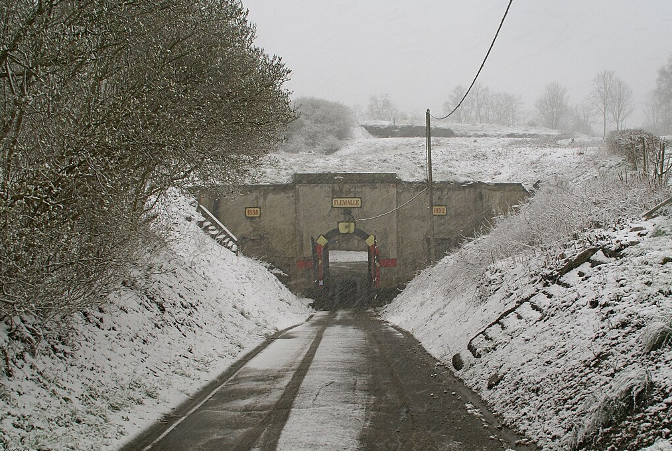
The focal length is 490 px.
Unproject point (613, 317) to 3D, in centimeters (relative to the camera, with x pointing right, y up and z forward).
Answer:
(324, -107, 576)

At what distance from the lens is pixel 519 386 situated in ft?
20.4

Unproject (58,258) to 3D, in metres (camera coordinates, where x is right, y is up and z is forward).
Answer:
(-3.34, -0.39, 5.85)

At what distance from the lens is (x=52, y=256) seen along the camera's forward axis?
5719 millimetres

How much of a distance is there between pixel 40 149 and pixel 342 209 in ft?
77.1

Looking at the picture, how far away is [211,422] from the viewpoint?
240 inches

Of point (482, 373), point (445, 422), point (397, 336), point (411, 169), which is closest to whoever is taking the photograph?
point (445, 422)

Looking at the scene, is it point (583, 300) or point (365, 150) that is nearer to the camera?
point (583, 300)

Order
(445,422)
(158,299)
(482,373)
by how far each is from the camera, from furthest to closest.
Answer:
1. (158,299)
2. (482,373)
3. (445,422)

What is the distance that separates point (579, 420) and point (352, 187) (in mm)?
24561

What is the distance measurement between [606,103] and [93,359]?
55.5 meters

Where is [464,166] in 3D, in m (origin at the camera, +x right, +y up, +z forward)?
(9.05, 4.16, 34.54)

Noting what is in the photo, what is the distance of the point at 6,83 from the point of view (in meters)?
6.39

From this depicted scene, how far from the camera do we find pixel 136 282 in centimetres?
1009

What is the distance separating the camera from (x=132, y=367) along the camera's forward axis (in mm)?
7675

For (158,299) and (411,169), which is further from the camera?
(411,169)

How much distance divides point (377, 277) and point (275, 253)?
622 cm

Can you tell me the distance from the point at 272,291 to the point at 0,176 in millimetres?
17641

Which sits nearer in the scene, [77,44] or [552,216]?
[77,44]

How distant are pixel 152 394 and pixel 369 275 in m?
23.7

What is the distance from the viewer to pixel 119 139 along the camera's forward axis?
6.46 meters

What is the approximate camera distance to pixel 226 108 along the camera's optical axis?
9.60 m

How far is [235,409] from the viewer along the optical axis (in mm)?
6605
